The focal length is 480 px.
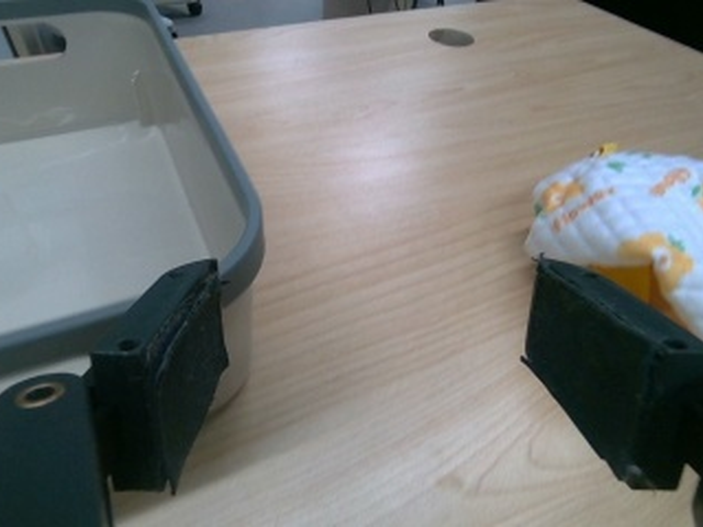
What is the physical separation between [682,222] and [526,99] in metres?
0.248

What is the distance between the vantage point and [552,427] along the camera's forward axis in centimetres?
21.3

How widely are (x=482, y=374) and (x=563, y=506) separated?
0.061 meters

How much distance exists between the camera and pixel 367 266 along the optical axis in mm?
271

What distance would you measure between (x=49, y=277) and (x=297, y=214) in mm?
142

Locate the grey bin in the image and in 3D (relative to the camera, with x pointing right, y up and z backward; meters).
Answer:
(225, 174), at (-0.051, 0.036, -0.191)

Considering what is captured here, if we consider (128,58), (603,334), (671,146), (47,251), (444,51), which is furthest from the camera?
(444,51)

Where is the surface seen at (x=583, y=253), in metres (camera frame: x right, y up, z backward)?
(0.109, 0.005, -0.231)

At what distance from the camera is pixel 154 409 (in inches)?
2.62

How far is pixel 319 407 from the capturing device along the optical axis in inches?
8.23

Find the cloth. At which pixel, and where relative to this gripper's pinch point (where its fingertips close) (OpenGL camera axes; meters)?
(697, 231), offset (0.148, 0.022, -0.102)

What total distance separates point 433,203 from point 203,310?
0.249m

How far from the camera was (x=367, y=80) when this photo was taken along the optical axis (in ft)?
1.415

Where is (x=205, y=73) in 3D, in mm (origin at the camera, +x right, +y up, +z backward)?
(-130, 169, -417)

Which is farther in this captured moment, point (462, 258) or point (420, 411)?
point (462, 258)

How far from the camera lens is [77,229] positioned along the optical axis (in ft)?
0.889

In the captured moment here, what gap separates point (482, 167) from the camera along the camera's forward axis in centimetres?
34.8

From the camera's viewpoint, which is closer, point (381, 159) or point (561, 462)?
point (561, 462)

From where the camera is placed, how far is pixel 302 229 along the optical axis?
0.941 ft
